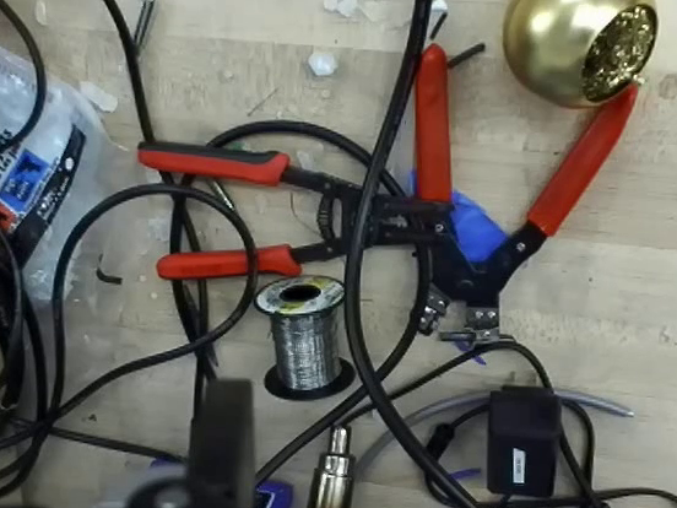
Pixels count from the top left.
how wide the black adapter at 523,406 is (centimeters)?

3.7 cm

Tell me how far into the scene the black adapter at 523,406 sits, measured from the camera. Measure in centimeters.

49.4 cm

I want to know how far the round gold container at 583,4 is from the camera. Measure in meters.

0.374 m

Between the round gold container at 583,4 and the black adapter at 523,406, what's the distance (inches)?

8.5 in

